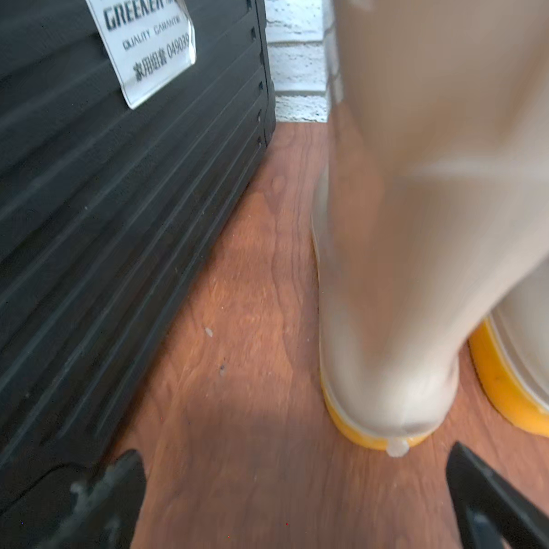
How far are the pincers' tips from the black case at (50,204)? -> 11.1cm.
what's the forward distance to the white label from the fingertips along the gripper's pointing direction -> 10.1cm.
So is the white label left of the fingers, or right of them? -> Left.
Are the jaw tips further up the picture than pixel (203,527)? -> Yes.
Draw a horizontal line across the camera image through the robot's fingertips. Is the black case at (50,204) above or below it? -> Above.
